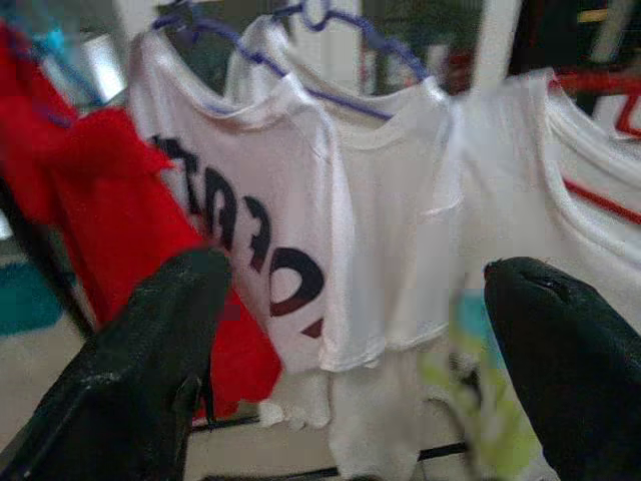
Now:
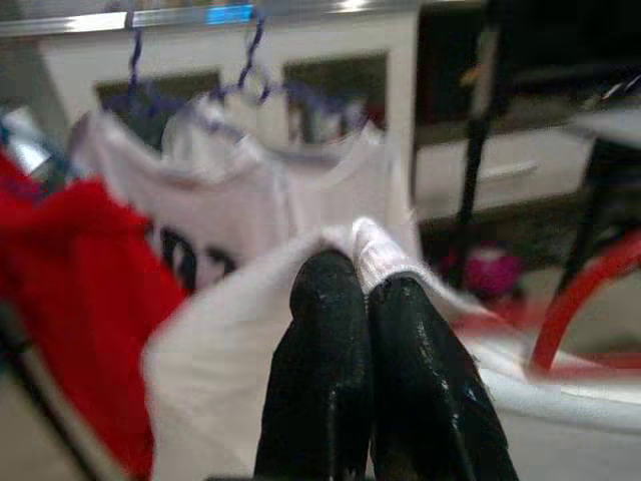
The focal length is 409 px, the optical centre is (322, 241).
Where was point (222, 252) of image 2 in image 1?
[259, 206]
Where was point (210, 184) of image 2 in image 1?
[253, 126]
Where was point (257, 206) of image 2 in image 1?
[301, 157]
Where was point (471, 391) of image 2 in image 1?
on the gripper
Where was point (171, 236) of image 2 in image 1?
[213, 182]
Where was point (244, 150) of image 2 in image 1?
[292, 89]
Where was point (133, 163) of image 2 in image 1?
[175, 94]
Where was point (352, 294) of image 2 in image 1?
on the gripper
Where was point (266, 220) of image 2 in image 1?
[309, 175]
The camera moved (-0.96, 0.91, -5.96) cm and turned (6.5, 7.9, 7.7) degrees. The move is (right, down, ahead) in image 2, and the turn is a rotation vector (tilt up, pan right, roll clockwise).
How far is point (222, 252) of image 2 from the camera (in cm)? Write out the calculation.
Match in image 1: (259, 206)
Lens distortion: small
Without the rotation = (259, 206) rotated by (-6.5, -7.9, -7.7) degrees = (199, 265)
Shift in x = 199 - 222 = -23 px
Pixels from centre = 199 - 322 = -123 px
Depth = (focal length * move right - pixels from centre * move ahead) / shift = (409 * (-0.96) - (-123) * (-5.96)) / (-23) = (-392.64 - 733.08) / (-23) = -1125.72 / (-23) = 48.9 cm
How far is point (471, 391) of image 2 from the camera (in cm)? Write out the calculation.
Match in image 1: it moves with the camera, so can't triangulate
Depth by eye: about 6.2 cm
